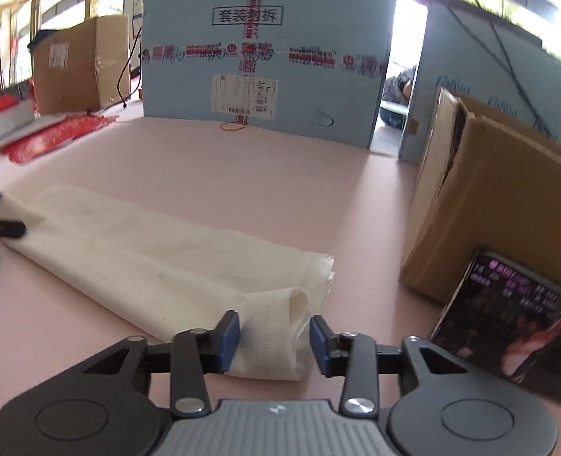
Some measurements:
Range to pixel (x=388, y=109) (cm)? 59.7 cm
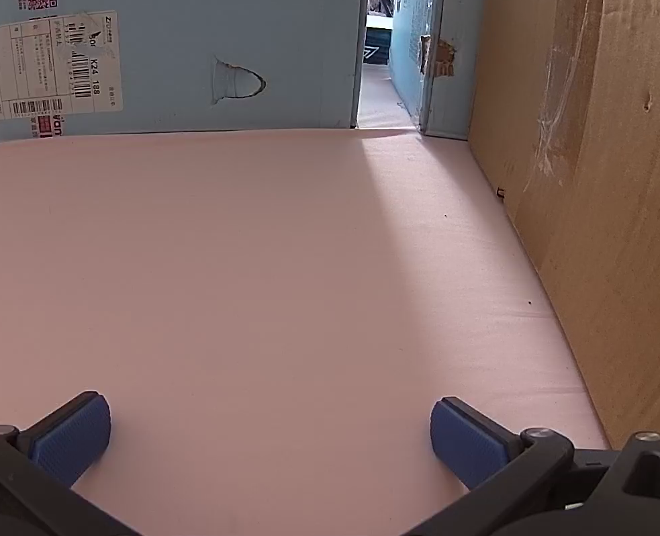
Range to pixel (x=648, y=173) (cm)? 13.6 cm
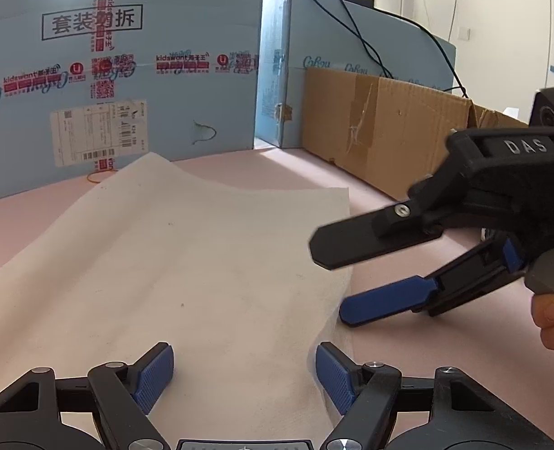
Range to pixel (x=504, y=275) (cm)? 15.9 cm
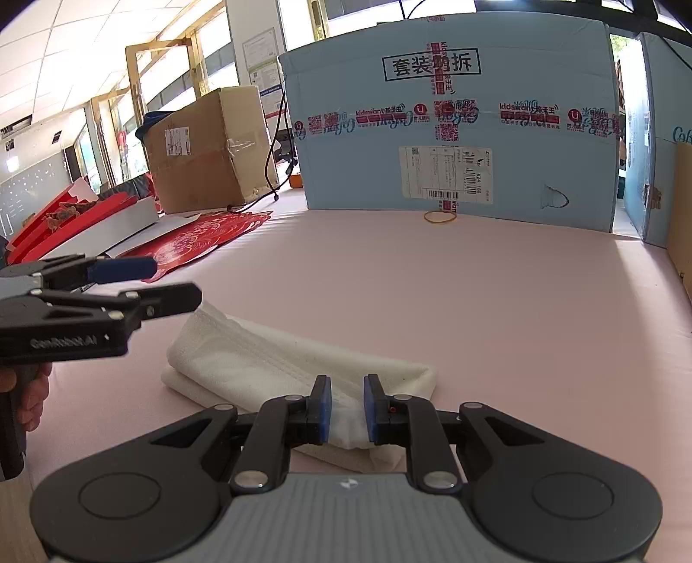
Range to pixel (x=546, y=383) (cm)? 15.8 cm
